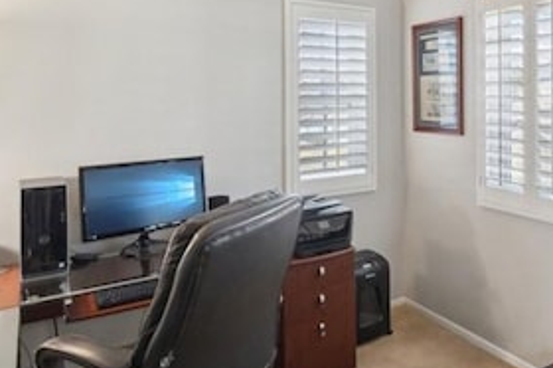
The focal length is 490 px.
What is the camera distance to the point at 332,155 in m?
3.21

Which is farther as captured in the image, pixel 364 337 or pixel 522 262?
pixel 364 337

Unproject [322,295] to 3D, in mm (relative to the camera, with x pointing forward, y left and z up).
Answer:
(2716, -274, -558)

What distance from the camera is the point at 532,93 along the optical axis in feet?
7.46

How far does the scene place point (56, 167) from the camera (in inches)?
108

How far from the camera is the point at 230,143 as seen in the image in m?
3.01

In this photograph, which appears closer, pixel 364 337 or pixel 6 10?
pixel 6 10

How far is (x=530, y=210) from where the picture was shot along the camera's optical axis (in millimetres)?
2384

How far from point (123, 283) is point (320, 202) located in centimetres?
101

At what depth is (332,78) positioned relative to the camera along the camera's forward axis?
313 cm

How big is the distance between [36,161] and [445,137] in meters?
2.17

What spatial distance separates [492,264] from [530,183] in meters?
0.57

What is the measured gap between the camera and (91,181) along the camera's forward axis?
2.62 m

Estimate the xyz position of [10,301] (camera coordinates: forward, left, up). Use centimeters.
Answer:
(232, 94, -40)

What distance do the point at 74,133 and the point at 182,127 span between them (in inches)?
19.4

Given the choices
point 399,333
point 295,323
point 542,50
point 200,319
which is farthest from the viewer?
point 399,333

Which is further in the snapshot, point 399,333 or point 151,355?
point 399,333

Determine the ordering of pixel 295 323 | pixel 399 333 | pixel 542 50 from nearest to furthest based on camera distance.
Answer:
pixel 542 50 < pixel 295 323 < pixel 399 333

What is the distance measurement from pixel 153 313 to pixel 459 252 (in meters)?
1.97

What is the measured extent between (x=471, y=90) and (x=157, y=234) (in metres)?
1.91

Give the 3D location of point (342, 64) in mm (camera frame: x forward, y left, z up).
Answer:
(3131, -434, 777)

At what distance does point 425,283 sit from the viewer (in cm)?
332

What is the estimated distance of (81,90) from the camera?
2.71 meters
